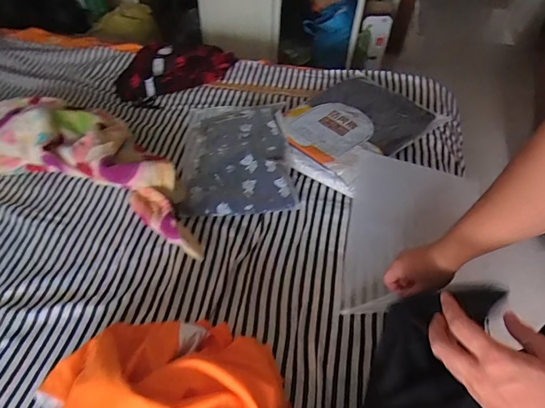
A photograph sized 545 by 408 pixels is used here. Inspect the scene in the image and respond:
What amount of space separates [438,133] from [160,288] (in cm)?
77.9

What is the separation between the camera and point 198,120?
3.248 ft

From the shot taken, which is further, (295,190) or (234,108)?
(234,108)

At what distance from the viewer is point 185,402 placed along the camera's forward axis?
45.2 cm

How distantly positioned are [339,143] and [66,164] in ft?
2.057

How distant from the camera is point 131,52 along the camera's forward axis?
1.200 meters

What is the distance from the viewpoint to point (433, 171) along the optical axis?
85.4 cm

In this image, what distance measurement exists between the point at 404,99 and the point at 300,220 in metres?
0.514

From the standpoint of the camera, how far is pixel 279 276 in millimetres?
712

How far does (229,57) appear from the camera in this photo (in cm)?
118.4

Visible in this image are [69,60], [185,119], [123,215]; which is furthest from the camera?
[69,60]

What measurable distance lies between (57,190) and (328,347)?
68.9 centimetres

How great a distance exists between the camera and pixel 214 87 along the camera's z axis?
1095 millimetres

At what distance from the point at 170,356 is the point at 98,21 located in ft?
4.849

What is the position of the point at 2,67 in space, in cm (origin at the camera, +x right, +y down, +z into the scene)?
(-90.0, -45.7, 116.5)

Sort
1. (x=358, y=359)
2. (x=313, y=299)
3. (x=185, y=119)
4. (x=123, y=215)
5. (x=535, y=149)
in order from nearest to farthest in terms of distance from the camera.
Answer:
1. (x=535, y=149)
2. (x=358, y=359)
3. (x=313, y=299)
4. (x=123, y=215)
5. (x=185, y=119)

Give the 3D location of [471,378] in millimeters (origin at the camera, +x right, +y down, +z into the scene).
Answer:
(191, 169, 363)

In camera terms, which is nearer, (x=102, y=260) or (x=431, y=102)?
(x=102, y=260)

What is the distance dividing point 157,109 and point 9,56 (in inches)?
23.02

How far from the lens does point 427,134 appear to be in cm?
92.6

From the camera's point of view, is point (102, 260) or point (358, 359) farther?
point (102, 260)

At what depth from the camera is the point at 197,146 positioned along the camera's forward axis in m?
0.923

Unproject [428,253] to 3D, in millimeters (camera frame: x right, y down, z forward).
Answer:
(229, 73, 552)
